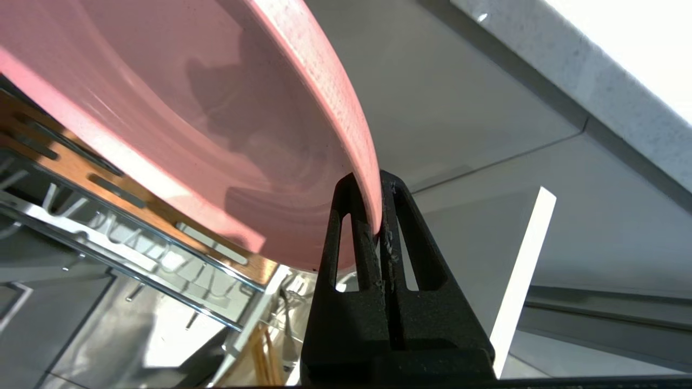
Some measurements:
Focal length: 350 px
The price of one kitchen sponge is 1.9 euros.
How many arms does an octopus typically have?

An octopus typically has eight arms.

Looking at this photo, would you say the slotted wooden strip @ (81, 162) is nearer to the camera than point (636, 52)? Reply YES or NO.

NO

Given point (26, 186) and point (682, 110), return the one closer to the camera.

Point (682, 110)

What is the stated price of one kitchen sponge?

The stated price of one kitchen sponge is 1.9 euros.

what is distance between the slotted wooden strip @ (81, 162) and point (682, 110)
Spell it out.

Fifty centimetres

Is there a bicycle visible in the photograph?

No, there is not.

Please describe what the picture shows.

A black gripper holds the rim of a pink dish in a kitchen setting, near a dish rack and grey cabinet-like panels.

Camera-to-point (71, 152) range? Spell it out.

Thirty-five centimetres

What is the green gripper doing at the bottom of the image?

The gripper is black, and it is grasping a rim.

